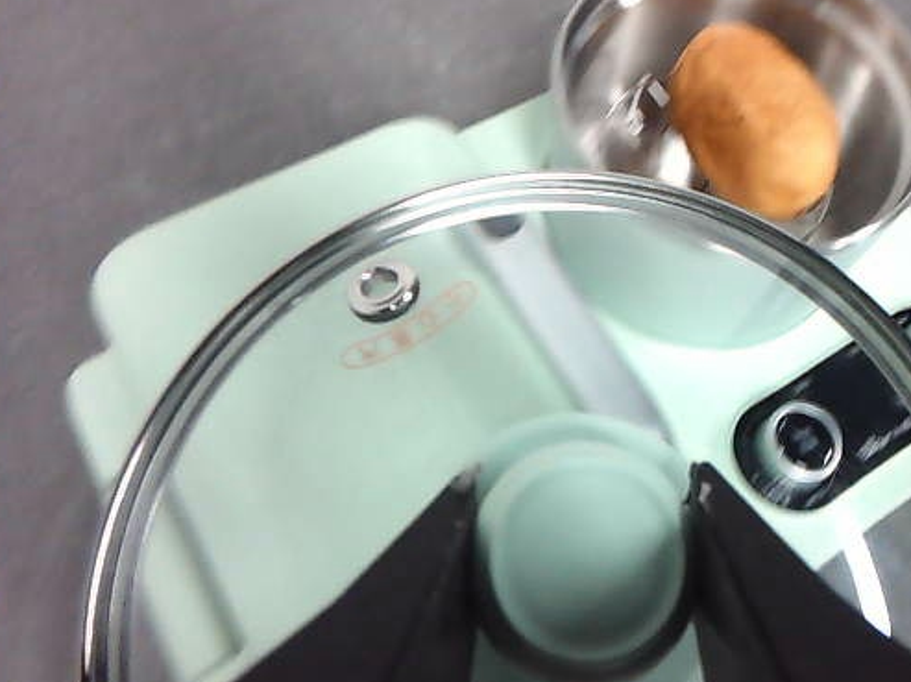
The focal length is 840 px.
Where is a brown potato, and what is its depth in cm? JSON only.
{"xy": [751, 111], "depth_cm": 34.0}
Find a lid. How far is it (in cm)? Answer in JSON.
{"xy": [440, 342], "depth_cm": 33.4}
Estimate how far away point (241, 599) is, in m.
0.288
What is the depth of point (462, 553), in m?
0.105
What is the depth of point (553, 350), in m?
0.301
